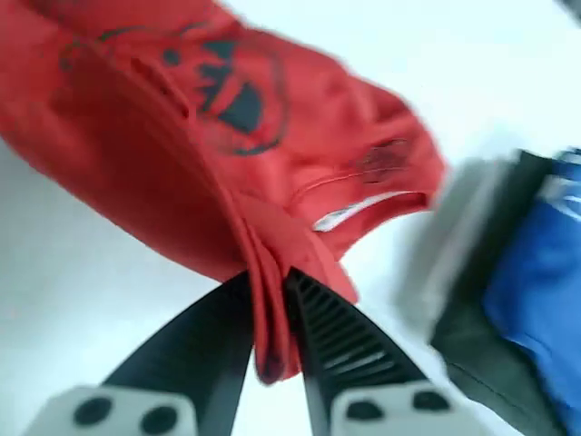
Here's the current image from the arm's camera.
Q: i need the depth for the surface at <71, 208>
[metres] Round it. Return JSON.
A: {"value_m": 0.22}
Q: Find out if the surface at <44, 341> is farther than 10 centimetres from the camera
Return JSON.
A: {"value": true}
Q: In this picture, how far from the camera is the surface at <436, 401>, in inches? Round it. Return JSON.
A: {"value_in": 3}
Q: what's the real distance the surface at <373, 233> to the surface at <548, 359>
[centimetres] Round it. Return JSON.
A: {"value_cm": 12}
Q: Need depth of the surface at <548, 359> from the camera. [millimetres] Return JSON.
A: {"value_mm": 191}
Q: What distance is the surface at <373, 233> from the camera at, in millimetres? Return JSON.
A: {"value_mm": 270}
